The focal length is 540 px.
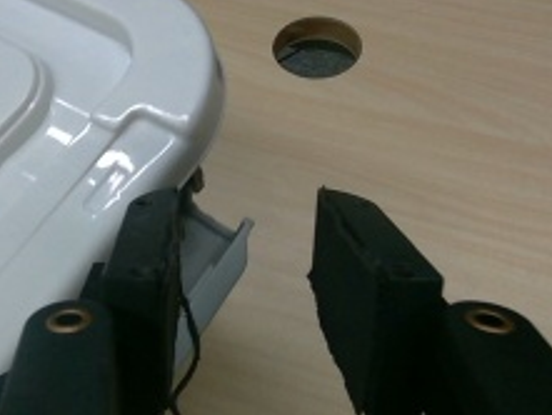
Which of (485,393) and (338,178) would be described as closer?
(485,393)

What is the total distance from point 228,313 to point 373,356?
6.43 inches

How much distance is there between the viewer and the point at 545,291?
24.1cm

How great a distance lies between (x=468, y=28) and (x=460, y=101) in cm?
5.4

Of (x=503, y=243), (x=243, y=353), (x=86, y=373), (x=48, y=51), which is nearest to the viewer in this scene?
(x=86, y=373)

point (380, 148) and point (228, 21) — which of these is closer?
point (380, 148)

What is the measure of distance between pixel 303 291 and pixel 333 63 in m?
0.147

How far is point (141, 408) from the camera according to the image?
0.076 meters

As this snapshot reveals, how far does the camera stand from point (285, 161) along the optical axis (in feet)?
0.902

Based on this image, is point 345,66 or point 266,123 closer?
point 266,123

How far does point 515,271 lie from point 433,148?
6.9 cm

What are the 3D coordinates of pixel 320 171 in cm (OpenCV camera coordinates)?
(2.1, -1.8, 27.2)

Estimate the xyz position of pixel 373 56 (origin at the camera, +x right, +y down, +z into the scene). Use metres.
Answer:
(0.053, -0.084, 0.311)

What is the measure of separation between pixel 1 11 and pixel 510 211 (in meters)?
0.225

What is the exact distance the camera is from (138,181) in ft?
0.353

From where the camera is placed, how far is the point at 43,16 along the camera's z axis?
164 mm

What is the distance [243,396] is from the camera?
0.218m

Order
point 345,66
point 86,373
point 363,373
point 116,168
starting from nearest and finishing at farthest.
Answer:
1. point 86,373
2. point 363,373
3. point 116,168
4. point 345,66

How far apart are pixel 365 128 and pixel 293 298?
99 mm

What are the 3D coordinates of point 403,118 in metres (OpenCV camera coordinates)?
(0.064, -0.045, 0.288)

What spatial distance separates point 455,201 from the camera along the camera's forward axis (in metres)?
0.263

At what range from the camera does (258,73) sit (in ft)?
1.001

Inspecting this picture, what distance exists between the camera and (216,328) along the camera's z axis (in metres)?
0.231
